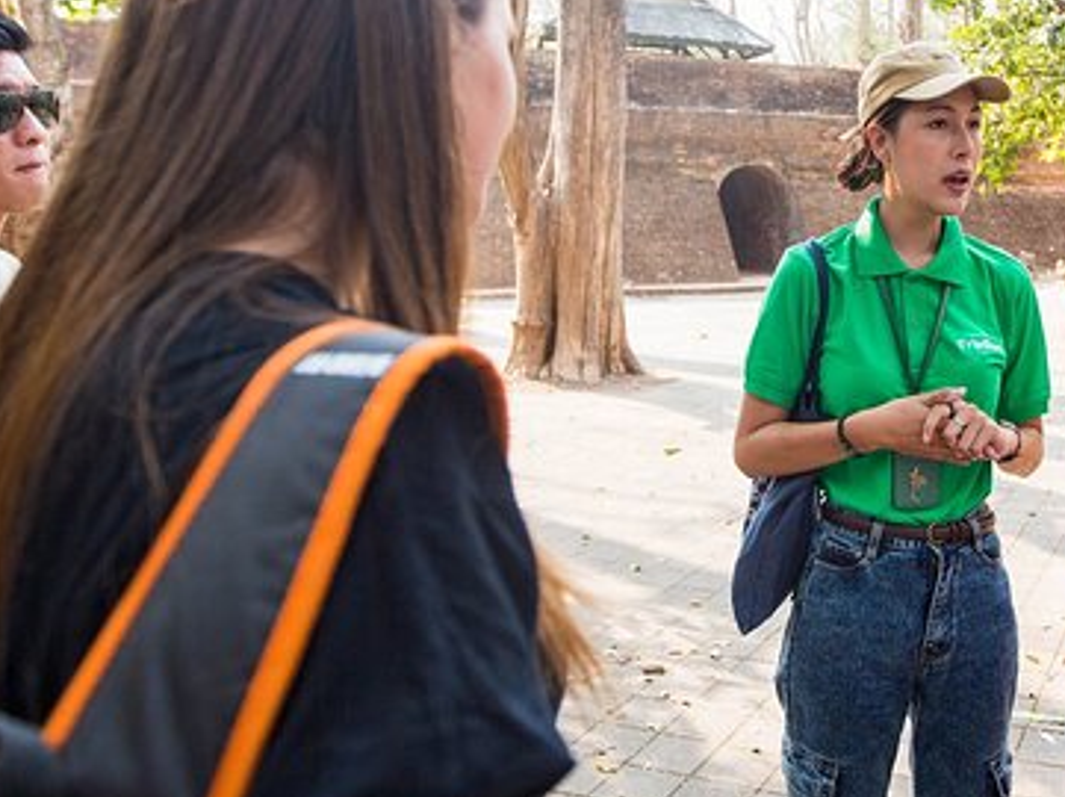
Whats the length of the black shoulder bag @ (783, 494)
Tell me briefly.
Estimated 0.59 meters.

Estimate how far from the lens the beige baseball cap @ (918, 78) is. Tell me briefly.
Its depth is about 2.37 meters.

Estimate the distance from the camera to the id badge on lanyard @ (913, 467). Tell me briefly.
The depth is 2.23 meters.

